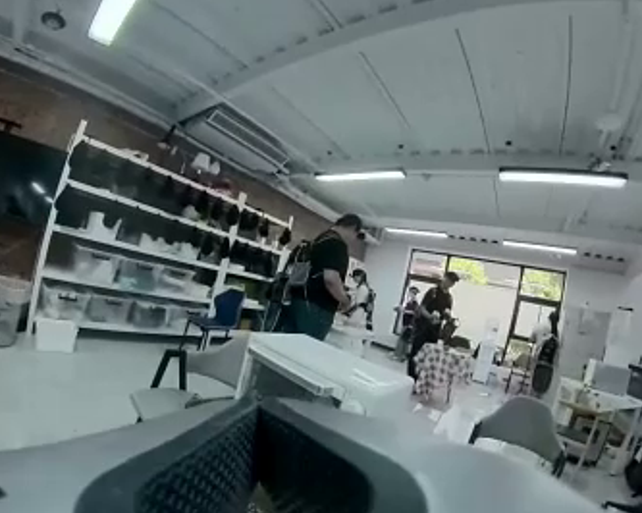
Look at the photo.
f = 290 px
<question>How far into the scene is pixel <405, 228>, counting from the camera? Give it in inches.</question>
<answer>~217 in.</answer>
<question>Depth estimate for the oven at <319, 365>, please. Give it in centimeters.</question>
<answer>~71 cm.</answer>
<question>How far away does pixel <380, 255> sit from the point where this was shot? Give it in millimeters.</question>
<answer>~6140 mm.</answer>
